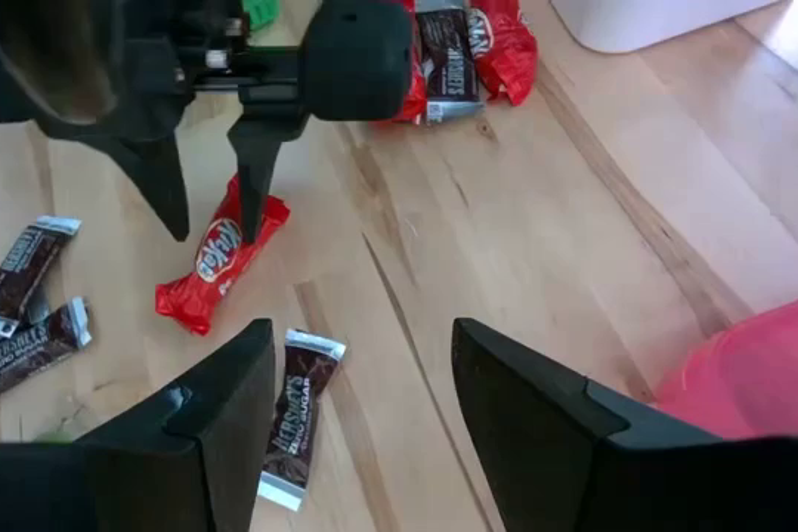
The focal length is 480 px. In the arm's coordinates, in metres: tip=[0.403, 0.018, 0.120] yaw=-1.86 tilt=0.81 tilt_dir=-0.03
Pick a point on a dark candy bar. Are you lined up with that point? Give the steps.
Dark candy bar: pixel (22, 355)
Where the gripper would land, going straight down: (421, 407)
Error right in the image ≈ -0.208 m
Error up in the image ≈ 0.030 m
Image right, in the arm's axes = (cos(yaw), sin(yaw)) = (cos(-1.86), sin(-1.86)) = (-0.285, -0.958)
Image up, in the arm's axes = (-sin(yaw), cos(yaw)) = (0.958, -0.285)
Move = error right × image right + error up × image up = -0.208 × (-0.285, -0.958) + 0.030 × (0.958, -0.285) = (0.088, 0.191) m
Target = tip + move = (0.403, 0.018) + (0.088, 0.191) = (0.491, 0.209) m
Length of the move = √(0.088² + 0.191²) = 0.210 m
Lined up (within 0.02 m)? 0.210 ≥ 0.02, so no
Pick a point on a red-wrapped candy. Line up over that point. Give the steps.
Red-wrapped candy: pixel (189, 297)
Where the gripper would land, going straight down: (421, 407)
Error right in the image ≈ -0.107 m
Error up in the image ≈ 0.053 m
Image right, in the arm's axes = (cos(yaw), sin(yaw)) = (cos(-1.86), sin(-1.86)) = (-0.285, -0.958)
Image up, in the arm's axes = (-sin(yaw), cos(yaw)) = (0.958, -0.285)
Move = error right × image right + error up × image up = -0.107 × (-0.285, -0.958) + 0.053 × (0.958, -0.285) = (0.081, 0.087) m
Target = tip + move = (0.403, 0.018) + (0.081, 0.087) = (0.484, 0.105) m
Length of the move = √(0.081² + 0.087²) = 0.119 m
Lined up to begin with (within 0.02 m)? 0.119 ≥ 0.02, so no
